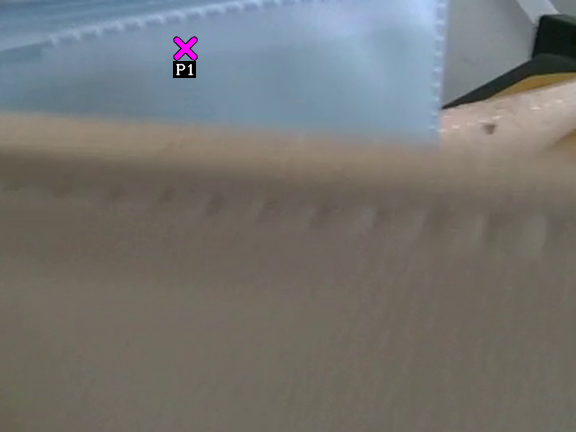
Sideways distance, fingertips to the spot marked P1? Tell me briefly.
Estimate: 1 centimetre left.
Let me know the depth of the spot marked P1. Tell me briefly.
7 centimetres.
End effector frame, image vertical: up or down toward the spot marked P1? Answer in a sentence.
Move the hand up.
